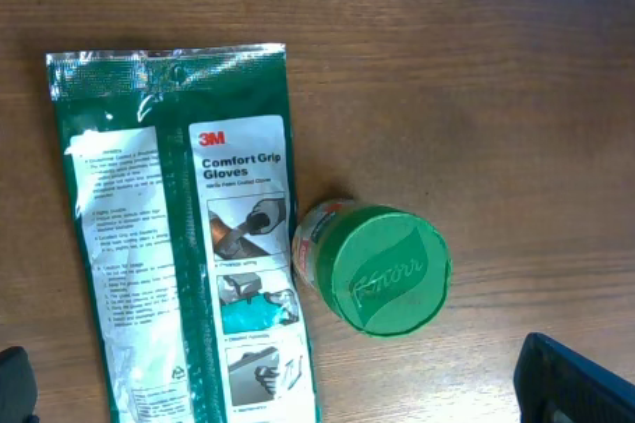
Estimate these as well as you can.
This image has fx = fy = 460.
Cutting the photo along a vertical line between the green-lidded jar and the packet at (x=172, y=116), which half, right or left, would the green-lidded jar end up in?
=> Right
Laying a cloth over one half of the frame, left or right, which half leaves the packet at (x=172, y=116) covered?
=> Left
